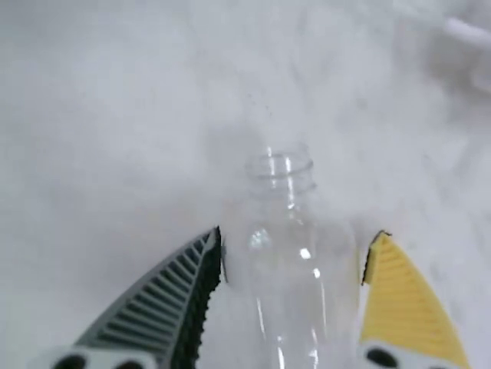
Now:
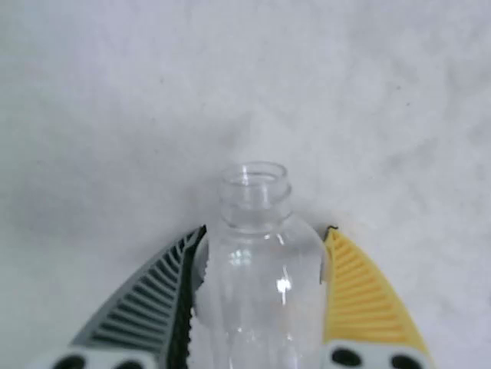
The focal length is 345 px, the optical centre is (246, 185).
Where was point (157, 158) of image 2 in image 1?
[73, 207]
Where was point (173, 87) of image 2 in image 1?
[66, 144]
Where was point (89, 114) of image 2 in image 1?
[9, 183]
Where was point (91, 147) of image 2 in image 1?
[18, 211]
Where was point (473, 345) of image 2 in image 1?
hidden
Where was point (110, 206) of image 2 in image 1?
[48, 257]
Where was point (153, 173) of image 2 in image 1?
[74, 220]
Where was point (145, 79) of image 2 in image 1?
[43, 143]
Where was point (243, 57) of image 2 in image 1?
[114, 104]
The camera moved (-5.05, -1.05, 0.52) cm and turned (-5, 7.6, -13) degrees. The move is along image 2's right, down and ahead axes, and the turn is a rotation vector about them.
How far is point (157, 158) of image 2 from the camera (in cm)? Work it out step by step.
Match in image 1: (73, 207)
Lens distortion: small
Corrected for the turn = (73, 207) rotated by (5, -7.6, 13) degrees = (14, 129)
Shift in x = 14 - 157 = -143 px
Pixels from centre = 14 - 246 = -232 px
Depth = (focal length * move right - pixels from centre * move ahead) / shift = (345 * (-5.05) - (-232) * 0.52) / (-143) = (-1742.25 - (-120.64)) / (-143) = -1621.61 / (-143) = 11.3 cm
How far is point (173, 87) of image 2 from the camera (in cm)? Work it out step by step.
Match in image 1: (66, 144)
Lens distortion: small
Corrected for the turn = (66, 144) rotated by (5, -7.6, 13) degrees = (18, 59)
Shift in x = 18 - 173 = -155 px
Pixels from centre = 18 - 246 = -228 px
Depth = (focal length * move right - pixels from centre * move ahead) / shift = (345 * (-5.05) - (-228) * 0.52) / (-155) = (-1742.25 - (-118.56)) / (-155) = -1623.69 / (-155) = 10.5 cm
